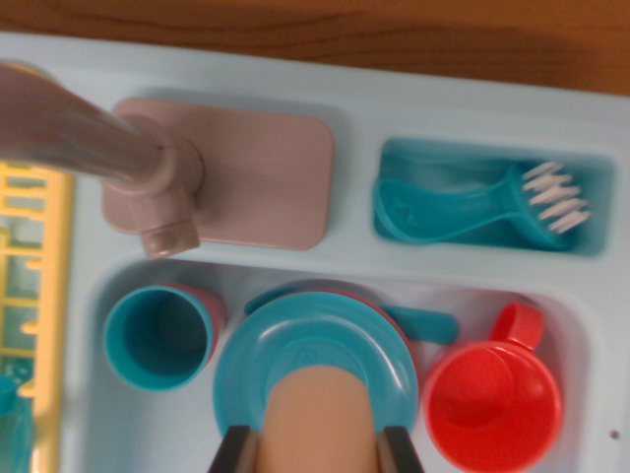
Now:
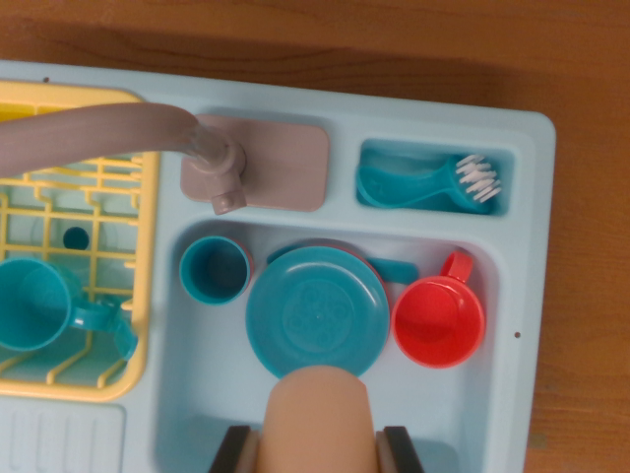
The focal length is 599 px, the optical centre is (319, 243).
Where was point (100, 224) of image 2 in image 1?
[10, 258]
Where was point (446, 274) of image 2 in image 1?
[505, 337]
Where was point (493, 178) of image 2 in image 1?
[577, 197]
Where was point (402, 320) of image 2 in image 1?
[437, 403]
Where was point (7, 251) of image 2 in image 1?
out of view
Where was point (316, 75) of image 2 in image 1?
[315, 51]
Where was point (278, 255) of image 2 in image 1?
[260, 303]
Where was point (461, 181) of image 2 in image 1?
[531, 202]
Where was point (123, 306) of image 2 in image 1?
[21, 392]
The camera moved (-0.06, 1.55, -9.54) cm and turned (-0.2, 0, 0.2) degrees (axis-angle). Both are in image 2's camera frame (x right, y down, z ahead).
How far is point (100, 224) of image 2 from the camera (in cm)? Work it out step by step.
In image 1: (10, 258)
Lens distortion: small
Corrected for the turn = (10, 258) rotated by (0.2, 0, -0.2) degrees = (10, 257)
Shift in x = 10 − 100 = -90 px
Pixels from centre = 10 − 319 = -309 px
Depth = (focal length × move right − pixels from centre × move ahead) ÷ shift = (599 × (-0.06) − (-309) × (-9.54)) ÷ (-90) = (-35.94 − 2947.86) ÷ (-90) = -2983.8 ÷ (-90) = 33.2 cm
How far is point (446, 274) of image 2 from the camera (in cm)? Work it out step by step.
In image 1: (505, 337)
Lens distortion: small
Corrected for the turn = (505, 337) rotated by (0.2, 0, -0.2) degrees = (505, 334)
Shift in y = 334 − 274 = 60 px
Pixels from centre = 334 − 243 = 91 px
Depth = (focal length × move down − pixels from centre × move ahead) ÷ shift = (599 × 1.55 − 91 × (-9.54)) ÷ 60 = (928.45 − (-868.14)) ÷ 60 = 1796.59 ÷ 60 = 29.9 cm
